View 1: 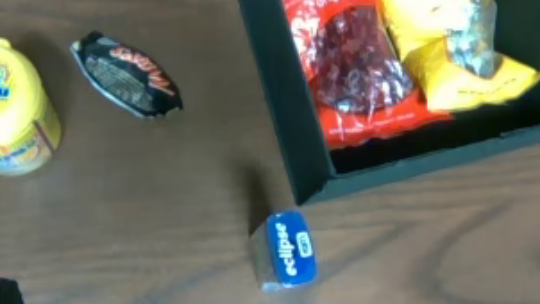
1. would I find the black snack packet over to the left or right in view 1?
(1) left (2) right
(1) left
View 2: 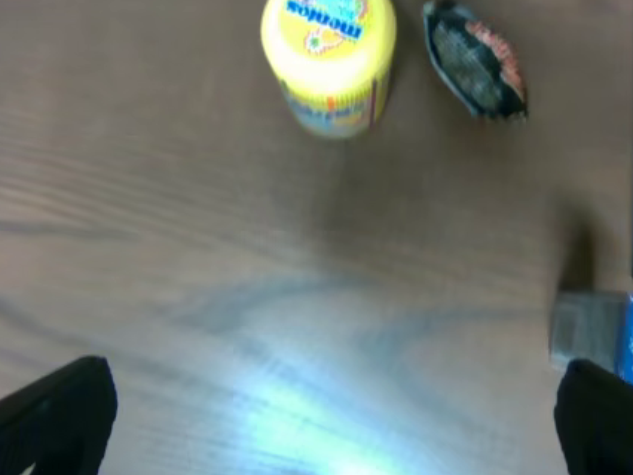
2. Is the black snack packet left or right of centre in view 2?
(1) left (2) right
(2) right
